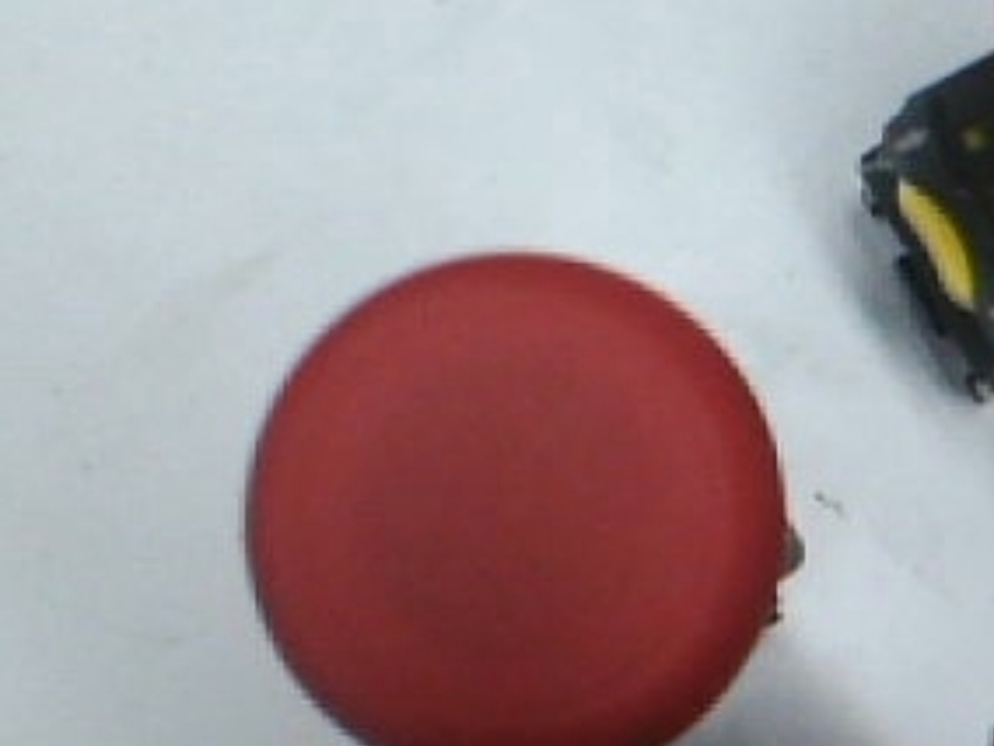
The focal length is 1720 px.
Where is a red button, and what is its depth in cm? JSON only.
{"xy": [516, 502], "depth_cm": 12.4}
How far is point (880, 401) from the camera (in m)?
0.201
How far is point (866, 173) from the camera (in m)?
0.186
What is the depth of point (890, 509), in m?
0.200
